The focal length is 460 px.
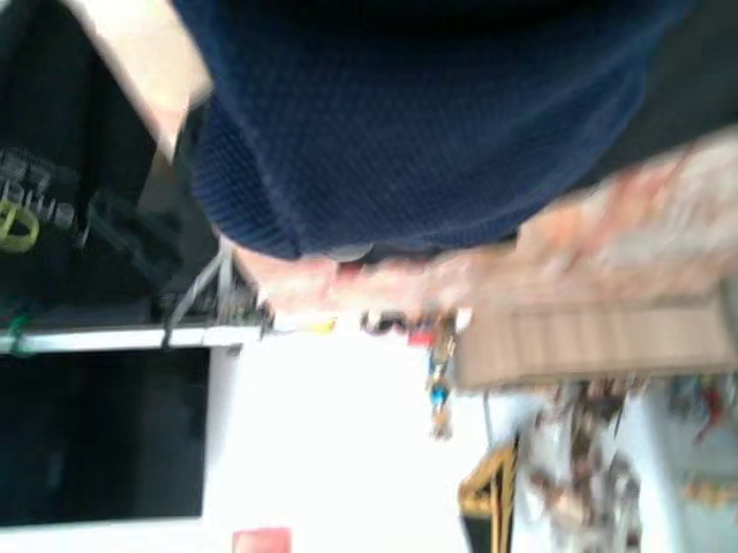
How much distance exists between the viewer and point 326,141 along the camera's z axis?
0.088m

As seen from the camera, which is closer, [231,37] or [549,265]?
[231,37]

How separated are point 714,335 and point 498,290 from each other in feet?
2.466

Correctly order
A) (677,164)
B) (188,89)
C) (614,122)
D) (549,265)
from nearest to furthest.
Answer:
1. (614,122)
2. (188,89)
3. (677,164)
4. (549,265)

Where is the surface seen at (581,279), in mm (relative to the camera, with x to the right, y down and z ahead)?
(340, -8, 725)

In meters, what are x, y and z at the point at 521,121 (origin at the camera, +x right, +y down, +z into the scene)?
(0.033, -0.035, 0.099)

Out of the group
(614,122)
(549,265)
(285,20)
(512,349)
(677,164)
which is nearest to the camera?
(285,20)

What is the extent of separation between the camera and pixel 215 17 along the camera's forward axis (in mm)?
75

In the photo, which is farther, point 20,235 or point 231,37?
point 20,235

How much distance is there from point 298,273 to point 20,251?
1.498 feet

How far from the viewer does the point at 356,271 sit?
65.0cm

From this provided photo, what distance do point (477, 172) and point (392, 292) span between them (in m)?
0.661

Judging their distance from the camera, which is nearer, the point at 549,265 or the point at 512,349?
the point at 549,265

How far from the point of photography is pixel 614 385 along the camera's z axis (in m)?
1.143

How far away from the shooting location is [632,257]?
24.49 inches

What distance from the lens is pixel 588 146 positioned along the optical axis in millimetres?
126

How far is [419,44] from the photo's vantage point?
8.1 cm

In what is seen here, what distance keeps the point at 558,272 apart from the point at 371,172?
2.153 ft

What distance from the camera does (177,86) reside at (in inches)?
11.50

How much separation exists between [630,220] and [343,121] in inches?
19.98

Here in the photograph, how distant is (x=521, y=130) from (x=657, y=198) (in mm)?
430

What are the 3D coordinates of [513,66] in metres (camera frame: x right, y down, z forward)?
(0.027, -0.040, 0.084)

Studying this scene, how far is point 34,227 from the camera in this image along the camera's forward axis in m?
0.743
